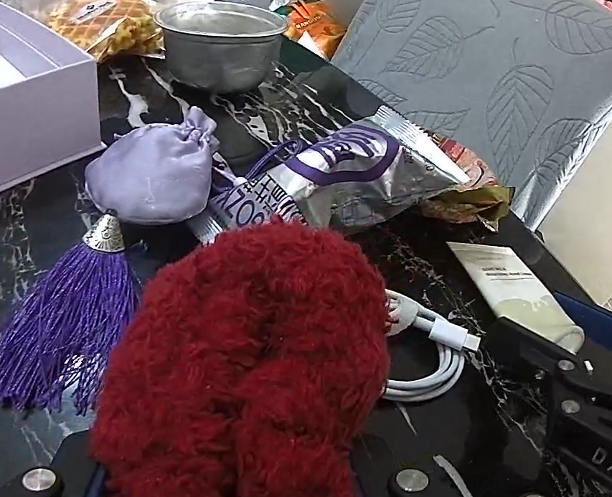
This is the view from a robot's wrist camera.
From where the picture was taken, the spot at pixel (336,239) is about 0.104 m away.
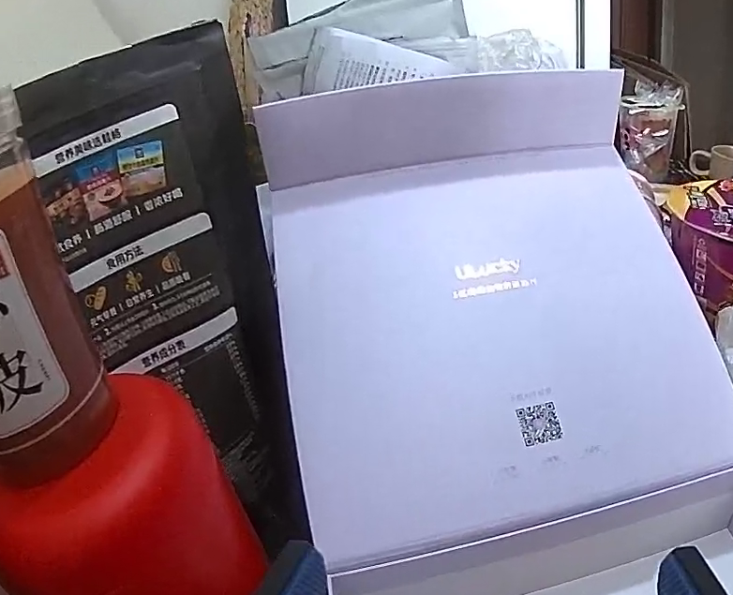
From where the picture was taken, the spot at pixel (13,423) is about 0.153 m away.
